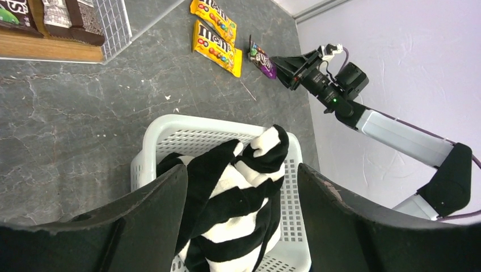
1. Please estimate how far the glossy yellow candy bag located at (216,49) lies ahead of the gripper tips along its pointing axis. Reply in plain English.
That'd be 34.4 cm.
2. Which way to the glossy yellow candy bag located at (216,49) from the tool tip, left or right? Reply in plain English.
Left, no doubt.
